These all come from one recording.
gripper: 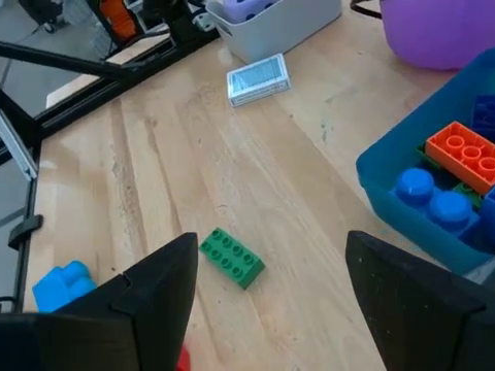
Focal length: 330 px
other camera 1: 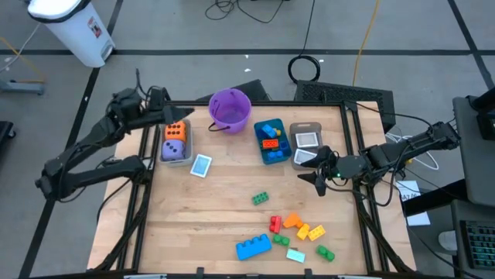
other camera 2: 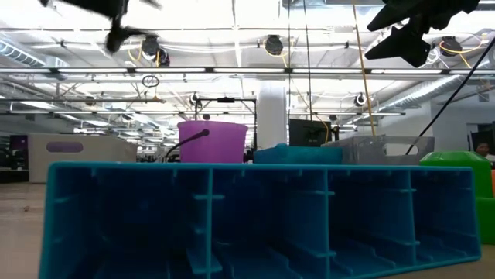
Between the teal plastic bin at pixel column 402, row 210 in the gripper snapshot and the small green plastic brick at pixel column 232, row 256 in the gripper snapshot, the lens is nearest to the teal plastic bin.
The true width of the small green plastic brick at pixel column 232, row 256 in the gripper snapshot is 3 cm.
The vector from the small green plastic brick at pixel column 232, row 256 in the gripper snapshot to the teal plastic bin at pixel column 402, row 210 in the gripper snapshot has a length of 16 cm.
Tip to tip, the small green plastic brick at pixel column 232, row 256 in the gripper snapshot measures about 7 cm.
